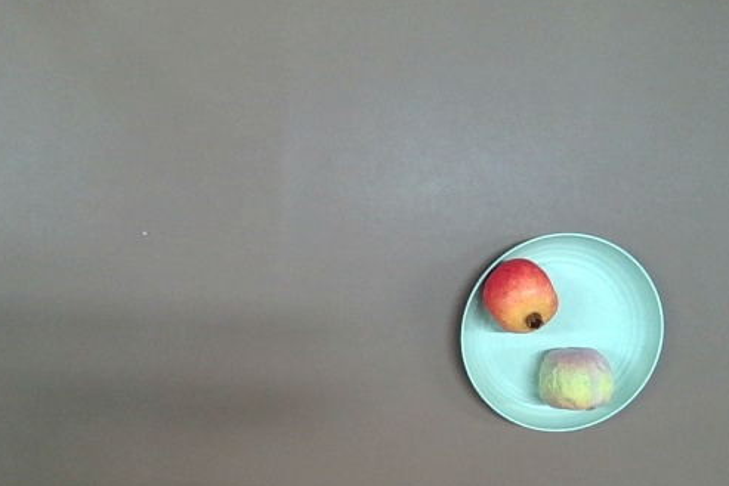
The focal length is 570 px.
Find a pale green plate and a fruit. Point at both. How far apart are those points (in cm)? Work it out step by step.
Pale green plate: at (611, 307), depth ~ 64.5 cm
Fruit: at (519, 296), depth ~ 58.9 cm
Offset in the image plane ~ 12.2 cm
Depth offset = 64.5 - 58.9 = 5.6 cm
Distance = sqrt(offset in the image plane**2 + depth offset**2) = sqrt(12.2**2 + 5.6**2) = 13.4 cm
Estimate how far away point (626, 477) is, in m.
0.678
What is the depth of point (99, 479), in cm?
70.7
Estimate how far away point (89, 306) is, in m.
0.671
